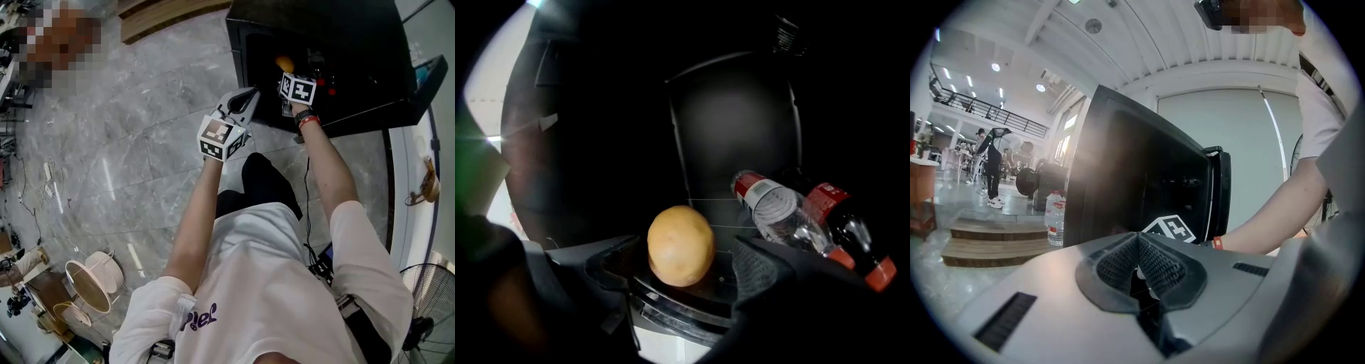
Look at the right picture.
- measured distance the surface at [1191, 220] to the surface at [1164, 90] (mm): 2214
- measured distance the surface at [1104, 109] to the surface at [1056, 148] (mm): 5882
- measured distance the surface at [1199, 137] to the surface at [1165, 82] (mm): 1179
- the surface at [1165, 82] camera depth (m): 1.450
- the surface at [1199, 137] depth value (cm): 131.9
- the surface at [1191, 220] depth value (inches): 12.9
